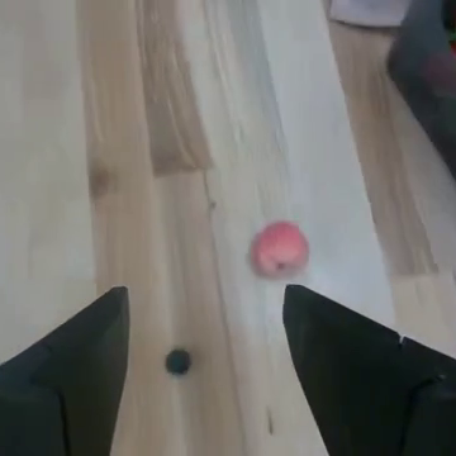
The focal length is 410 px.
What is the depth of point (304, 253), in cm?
23.3
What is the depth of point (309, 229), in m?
0.25
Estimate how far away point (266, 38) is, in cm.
28.4
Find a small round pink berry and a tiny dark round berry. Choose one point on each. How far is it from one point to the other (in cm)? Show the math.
Small round pink berry: at (280, 248), depth ≈ 23.1 cm
Tiny dark round berry: at (177, 362), depth ≈ 23.8 cm
Gap across the image ≈ 8.8 cm
Depth gap = 23.8 - 23.1 = 0.7 cm
Straight-line distance = √(gap across the image² + depth gap²) = √(8.8² + 0.7²) = 8.8 cm
